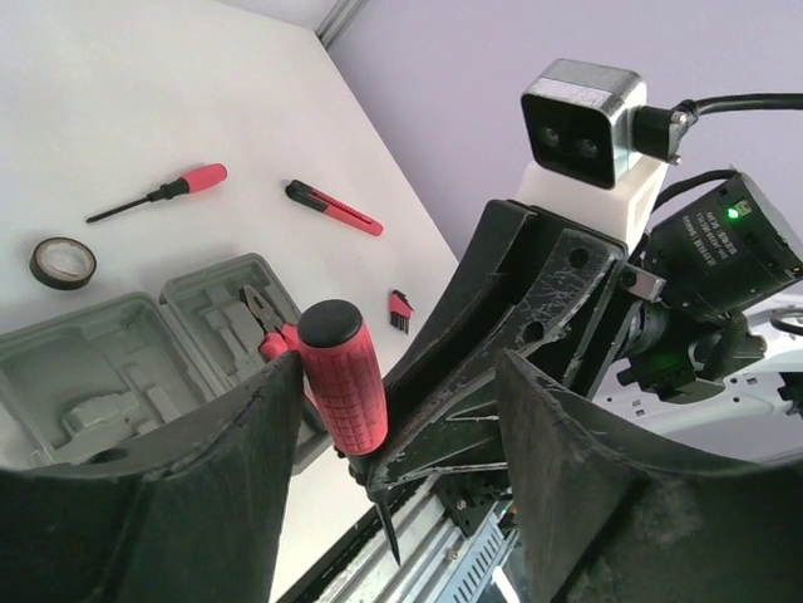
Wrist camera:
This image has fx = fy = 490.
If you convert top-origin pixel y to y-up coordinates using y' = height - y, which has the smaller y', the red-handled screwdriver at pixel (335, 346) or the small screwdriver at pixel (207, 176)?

the red-handled screwdriver

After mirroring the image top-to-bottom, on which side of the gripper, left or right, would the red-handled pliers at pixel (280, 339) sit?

left

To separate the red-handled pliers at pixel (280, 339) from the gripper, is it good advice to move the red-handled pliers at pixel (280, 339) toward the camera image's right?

no

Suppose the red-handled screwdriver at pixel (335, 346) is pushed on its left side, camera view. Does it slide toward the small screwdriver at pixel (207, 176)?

no

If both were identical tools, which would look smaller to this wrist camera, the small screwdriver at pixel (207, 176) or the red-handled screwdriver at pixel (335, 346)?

the small screwdriver

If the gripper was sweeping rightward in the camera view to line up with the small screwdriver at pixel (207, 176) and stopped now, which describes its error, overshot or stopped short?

overshot

